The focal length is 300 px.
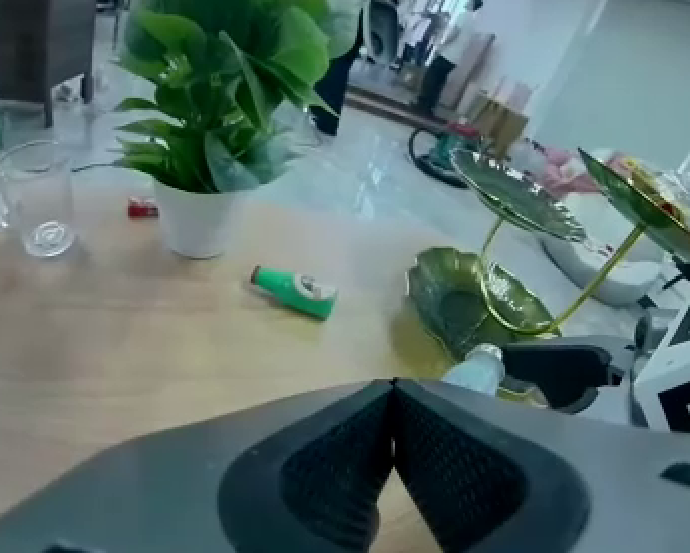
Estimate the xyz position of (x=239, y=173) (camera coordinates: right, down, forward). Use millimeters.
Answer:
(-92, -86, 249)

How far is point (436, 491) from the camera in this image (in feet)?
0.283

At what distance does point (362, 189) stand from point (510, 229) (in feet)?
3.679

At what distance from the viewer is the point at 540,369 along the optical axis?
20.0cm

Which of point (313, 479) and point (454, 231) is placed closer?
point (313, 479)

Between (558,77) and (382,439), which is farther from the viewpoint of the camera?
(558,77)

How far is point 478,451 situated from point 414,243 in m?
0.453

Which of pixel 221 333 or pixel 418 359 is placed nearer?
pixel 221 333

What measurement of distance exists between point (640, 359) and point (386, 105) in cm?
368.6

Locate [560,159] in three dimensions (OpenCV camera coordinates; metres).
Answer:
(1.760, -0.930, 1.982)

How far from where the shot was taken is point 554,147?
259.0cm

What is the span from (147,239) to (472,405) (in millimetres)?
383

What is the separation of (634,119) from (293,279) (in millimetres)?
3278

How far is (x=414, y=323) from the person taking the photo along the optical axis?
1.225ft

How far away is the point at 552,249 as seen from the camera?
1.713 m

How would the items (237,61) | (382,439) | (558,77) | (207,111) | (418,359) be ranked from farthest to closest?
(558,77) → (418,359) → (207,111) → (237,61) → (382,439)

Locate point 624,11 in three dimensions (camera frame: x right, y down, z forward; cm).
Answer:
(277.1, -262.2, 154.7)

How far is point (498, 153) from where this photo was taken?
101.99 inches

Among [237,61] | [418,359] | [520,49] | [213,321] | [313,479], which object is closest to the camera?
[313,479]

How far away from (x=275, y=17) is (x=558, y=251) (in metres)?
2.059

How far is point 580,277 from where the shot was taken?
1.550 meters

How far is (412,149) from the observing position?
2220mm

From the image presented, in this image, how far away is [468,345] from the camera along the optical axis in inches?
13.73
